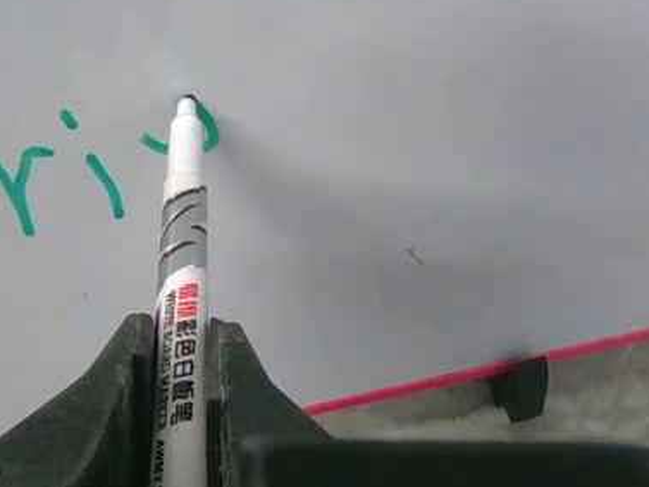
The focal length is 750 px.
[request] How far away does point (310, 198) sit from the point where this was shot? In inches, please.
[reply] Somewhere near 8.6 inches.
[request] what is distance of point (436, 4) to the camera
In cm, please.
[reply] It's roughly 18.9 centimeters from the lens.
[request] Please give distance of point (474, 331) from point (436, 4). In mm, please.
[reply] Approximately 127 millimeters.
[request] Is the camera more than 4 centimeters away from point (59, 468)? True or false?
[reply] True
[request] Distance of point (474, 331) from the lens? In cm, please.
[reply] Looks like 27.5 centimeters.
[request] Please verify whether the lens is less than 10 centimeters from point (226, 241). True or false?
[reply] False
